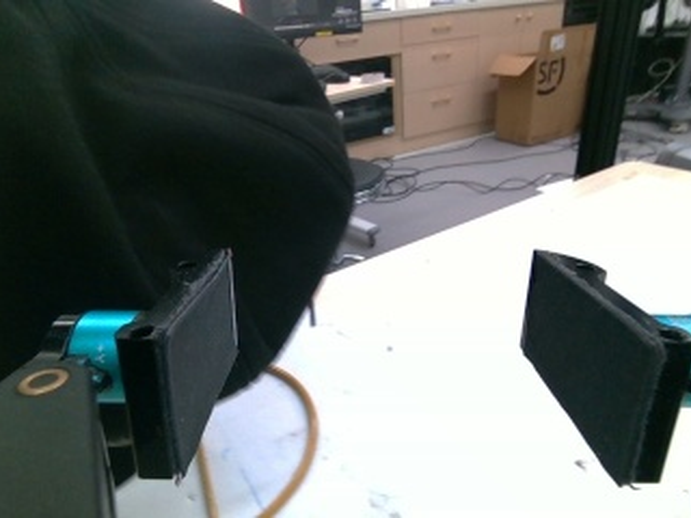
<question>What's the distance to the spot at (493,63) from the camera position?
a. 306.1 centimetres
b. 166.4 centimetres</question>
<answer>a</answer>
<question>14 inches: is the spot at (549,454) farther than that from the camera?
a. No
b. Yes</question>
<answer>a</answer>
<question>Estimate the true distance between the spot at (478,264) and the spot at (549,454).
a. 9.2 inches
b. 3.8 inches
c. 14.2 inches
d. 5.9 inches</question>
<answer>a</answer>
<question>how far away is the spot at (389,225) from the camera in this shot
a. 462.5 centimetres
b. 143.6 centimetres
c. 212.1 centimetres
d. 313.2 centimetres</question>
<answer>c</answer>
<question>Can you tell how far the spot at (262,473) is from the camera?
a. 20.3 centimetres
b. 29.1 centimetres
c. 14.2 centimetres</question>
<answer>b</answer>
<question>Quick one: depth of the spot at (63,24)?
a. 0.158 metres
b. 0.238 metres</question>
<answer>a</answer>
